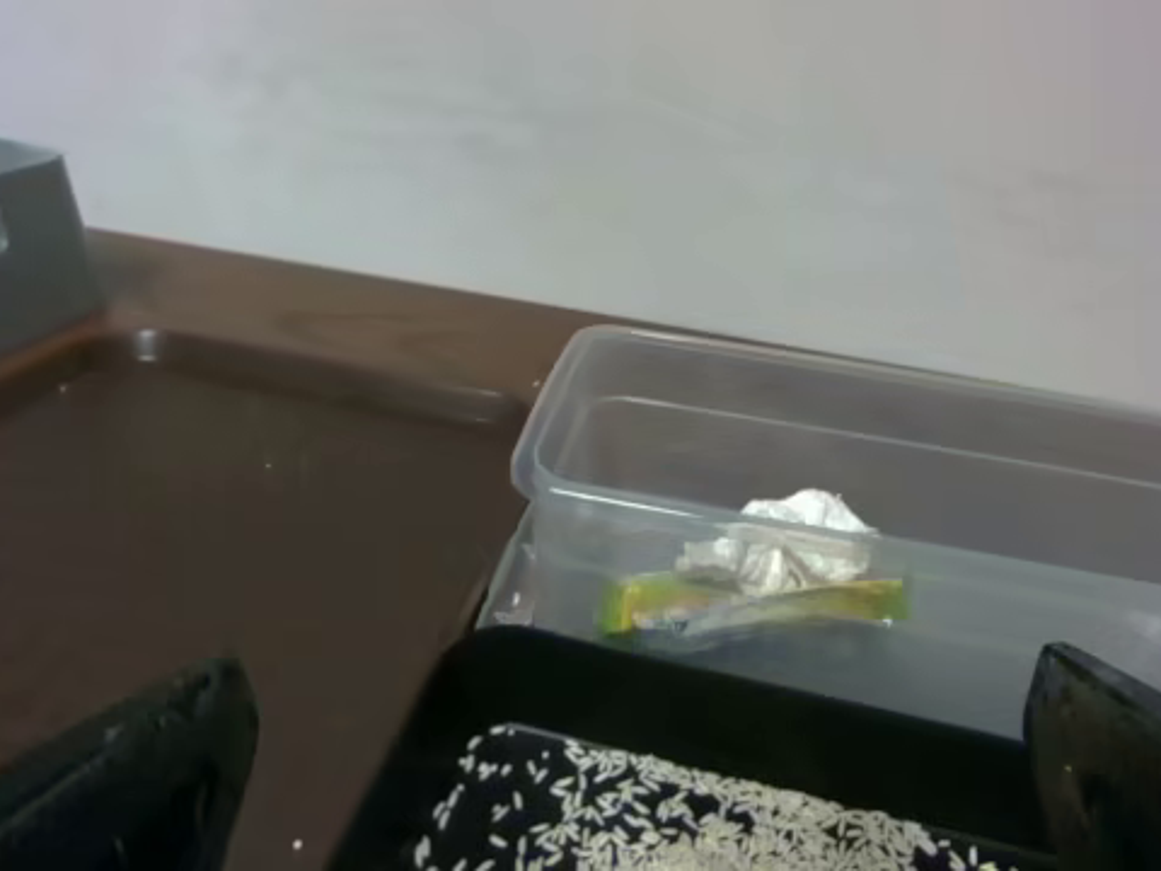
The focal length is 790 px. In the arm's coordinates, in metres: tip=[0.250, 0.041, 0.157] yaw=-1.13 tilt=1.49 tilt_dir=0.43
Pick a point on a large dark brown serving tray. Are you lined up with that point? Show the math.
Large dark brown serving tray: at (124, 533)
Spot straight below the gripper: below the image
Offset right in the image ≈ -0.212 m
Offset up in the image ≈ 0.214 m
Image right, in the arm's axes = (cos(yaw), sin(yaw)) = (cos(-1.13), sin(-1.13)) = (0.427, -0.904)
Image up, in the arm's axes = (-sin(yaw), cos(yaw)) = (0.904, 0.427)
Move = offset right * image right + offset up * image up = -0.212 * (0.427, -0.904) + 0.214 * (0.904, 0.427) = (0.103, 0.283) m
Target = tip + move = (0.250, 0.041) + (0.103, 0.283) = (0.353, 0.324) m
Distance to move = sqrt(0.103^2 + 0.283^2) = 0.301 m
Lined up (within 0.02 m)? 0.301 >= 0.02, so no
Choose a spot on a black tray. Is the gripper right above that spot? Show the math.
Black tray: at (581, 702)
Spot straight below the gripper: below the image
Offset right in the image ≈ -0.003 m
Offset up in the image ≈ 0.122 m
Image right, in the arm's axes = (cos(yaw), sin(yaw)) = (cos(-1.13), sin(-1.13)) = (0.427, -0.904)
Image up, in the arm's axes = (-sin(yaw), cos(yaw)) = (0.904, 0.427)
Move = offset right * image right + offset up * image up = -0.003 * (0.427, -0.904) + 0.122 * (0.904, 0.427) = (0.109, 0.055) m
Target = tip + move = (0.250, 0.041) + (0.109, 0.055) = (0.359, 0.096) m
Distance to move = sqrt(0.109^2 + 0.055^2) = 0.122 m
Lined up (within 0.02 m)? 0.122 >= 0.02, so no
